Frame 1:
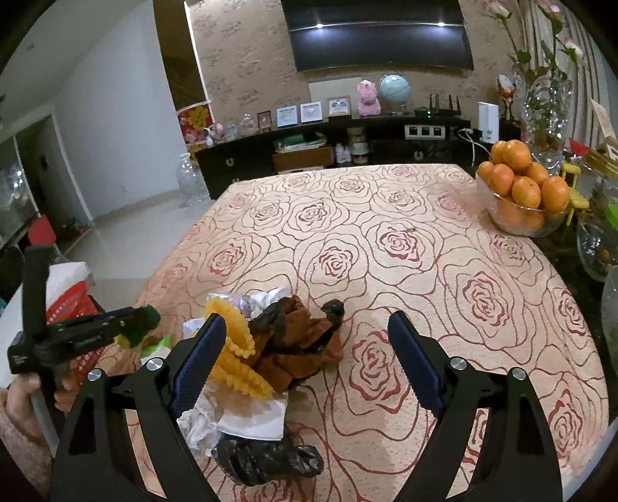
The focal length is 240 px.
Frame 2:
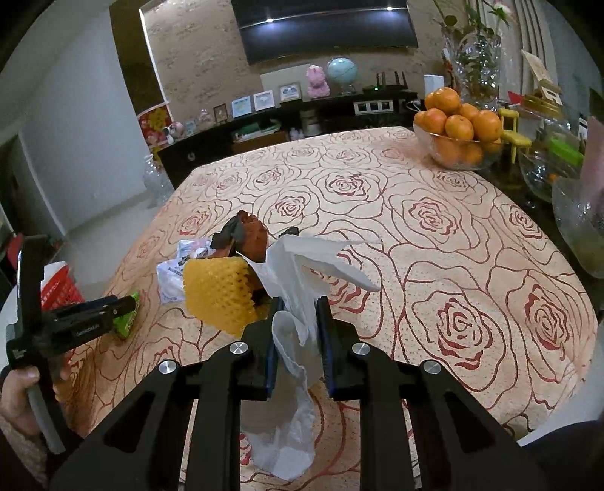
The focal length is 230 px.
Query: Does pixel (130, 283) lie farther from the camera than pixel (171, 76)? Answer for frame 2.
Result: no
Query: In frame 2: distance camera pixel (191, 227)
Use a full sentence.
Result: The range from the camera to pixel (191, 227) is 0.353 metres.
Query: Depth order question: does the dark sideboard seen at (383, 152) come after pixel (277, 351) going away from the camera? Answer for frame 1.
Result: yes
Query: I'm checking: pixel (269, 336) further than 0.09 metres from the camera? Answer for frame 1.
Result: yes
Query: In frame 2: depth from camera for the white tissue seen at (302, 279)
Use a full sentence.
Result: The range from the camera to the white tissue seen at (302, 279) is 0.123 metres.
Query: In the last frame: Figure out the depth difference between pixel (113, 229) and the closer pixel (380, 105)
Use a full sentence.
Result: The front-to-back separation from pixel (380, 105) back to pixel (113, 229) is 0.546 metres.
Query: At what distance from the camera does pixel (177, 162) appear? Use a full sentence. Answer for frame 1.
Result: The z-distance from the camera to pixel (177, 162) is 1.860 metres.
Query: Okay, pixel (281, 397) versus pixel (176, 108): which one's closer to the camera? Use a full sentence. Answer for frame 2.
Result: Between pixel (281, 397) and pixel (176, 108), the one closer to the camera is pixel (281, 397).
